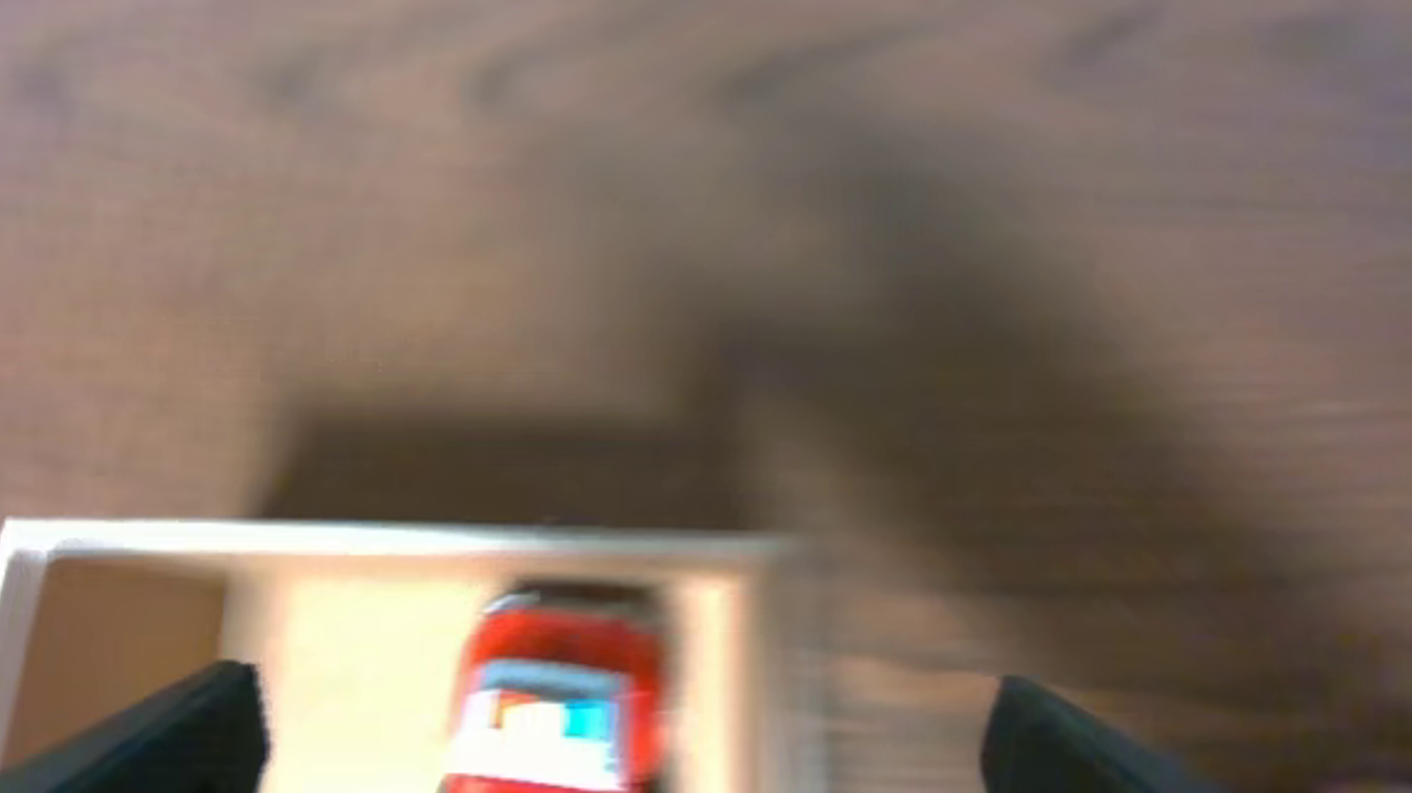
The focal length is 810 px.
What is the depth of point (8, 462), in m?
0.300
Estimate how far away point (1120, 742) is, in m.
0.073
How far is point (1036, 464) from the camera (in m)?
0.278
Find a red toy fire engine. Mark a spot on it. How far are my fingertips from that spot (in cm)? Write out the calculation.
Where the fingertips would meet: at (610, 738), depth ≈ 9.5 cm
Red toy fire engine: at (551, 791), depth ≈ 19.5 cm
Ahead = object depth - fingertip depth = 19.5 - 9.5 = 10.0 cm
Right of the fingertips ≈ -1.5 cm
Down from the fingertips ≈ 5.0 cm
Distance = √(ahead² + right² + down²) = √(10.0² + (-1.5)² + 5.0²) = 11.3 cm
